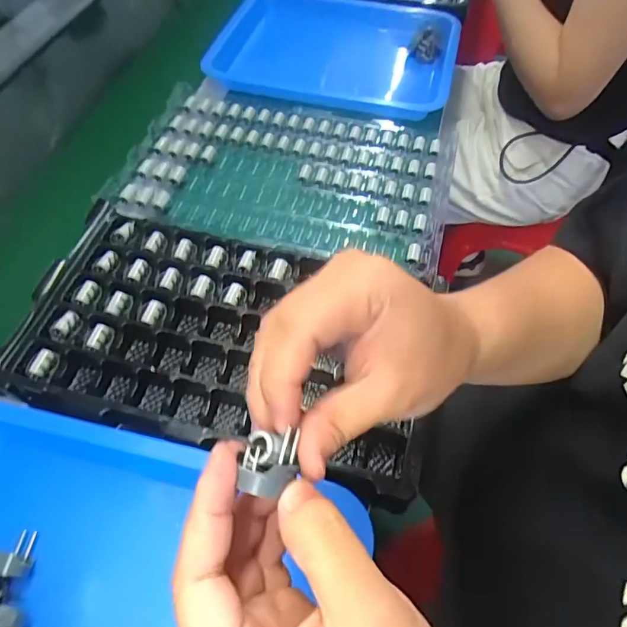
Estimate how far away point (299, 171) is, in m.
0.532
